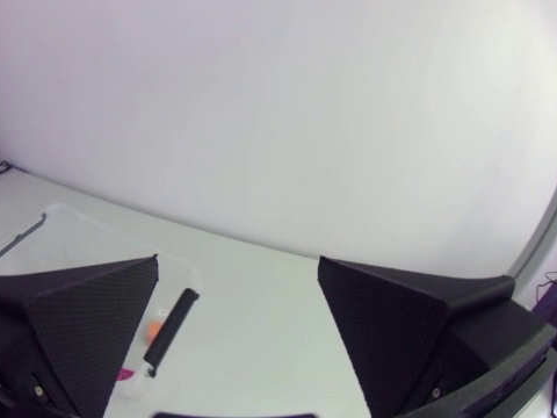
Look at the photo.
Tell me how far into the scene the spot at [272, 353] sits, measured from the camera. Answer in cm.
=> About 42.2 cm.
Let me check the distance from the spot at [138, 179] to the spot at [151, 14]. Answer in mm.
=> About 393 mm.
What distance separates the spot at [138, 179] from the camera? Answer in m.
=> About 0.581 m.
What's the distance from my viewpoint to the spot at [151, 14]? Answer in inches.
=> About 14.7 in.
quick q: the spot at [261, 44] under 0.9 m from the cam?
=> Yep.
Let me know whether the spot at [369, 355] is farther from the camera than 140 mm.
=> Nope.
